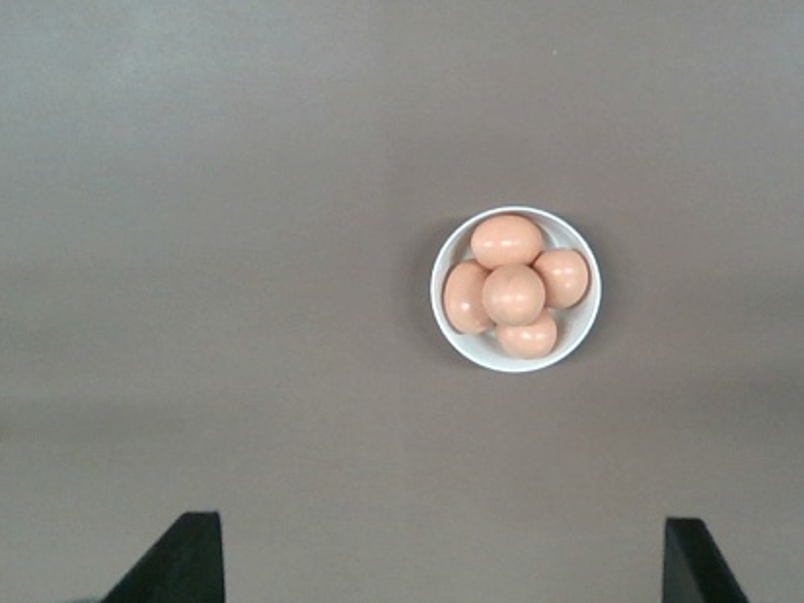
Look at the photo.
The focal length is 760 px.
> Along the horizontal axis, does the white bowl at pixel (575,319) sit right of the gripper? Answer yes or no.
yes
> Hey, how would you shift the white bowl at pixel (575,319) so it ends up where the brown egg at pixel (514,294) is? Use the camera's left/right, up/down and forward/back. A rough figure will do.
4 centimetres left, 2 centimetres up, 4 centimetres back
